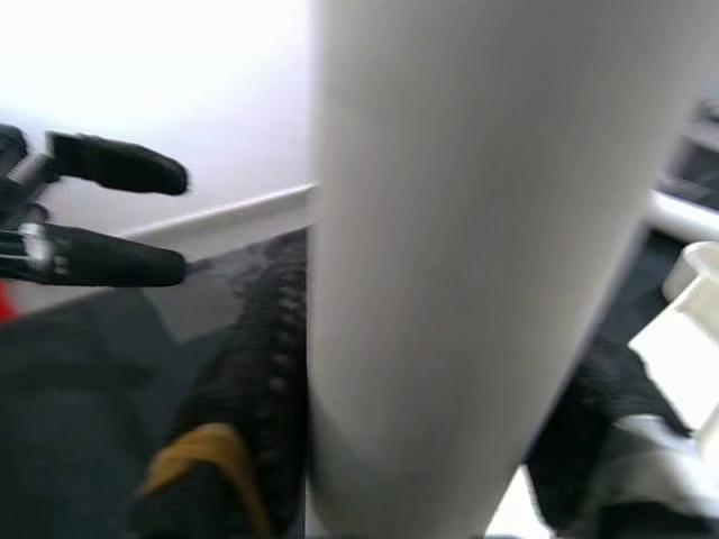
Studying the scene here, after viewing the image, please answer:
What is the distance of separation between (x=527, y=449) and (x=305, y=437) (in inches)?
1.25

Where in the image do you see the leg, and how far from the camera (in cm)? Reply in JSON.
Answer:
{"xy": [449, 259], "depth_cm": 5.1}

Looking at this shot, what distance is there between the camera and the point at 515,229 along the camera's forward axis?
1.88 inches

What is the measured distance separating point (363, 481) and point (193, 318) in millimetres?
261

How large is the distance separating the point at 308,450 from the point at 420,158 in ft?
0.15

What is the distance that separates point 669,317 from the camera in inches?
14.47

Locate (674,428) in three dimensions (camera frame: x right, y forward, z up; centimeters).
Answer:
(4.1, 5.8, -2.2)

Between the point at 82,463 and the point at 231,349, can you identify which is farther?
the point at 82,463

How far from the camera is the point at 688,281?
0.38 meters

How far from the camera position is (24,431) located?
0.22 m

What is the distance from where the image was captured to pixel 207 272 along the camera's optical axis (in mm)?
337

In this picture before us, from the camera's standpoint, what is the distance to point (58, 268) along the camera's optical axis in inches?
6.57

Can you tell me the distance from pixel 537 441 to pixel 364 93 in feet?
0.17

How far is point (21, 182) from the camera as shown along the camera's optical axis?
0.21 metres

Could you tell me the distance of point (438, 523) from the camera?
0.06 m

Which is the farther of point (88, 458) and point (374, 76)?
point (88, 458)

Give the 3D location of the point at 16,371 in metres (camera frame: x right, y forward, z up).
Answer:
(-0.188, 0.243, -0.061)

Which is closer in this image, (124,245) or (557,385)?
(557,385)
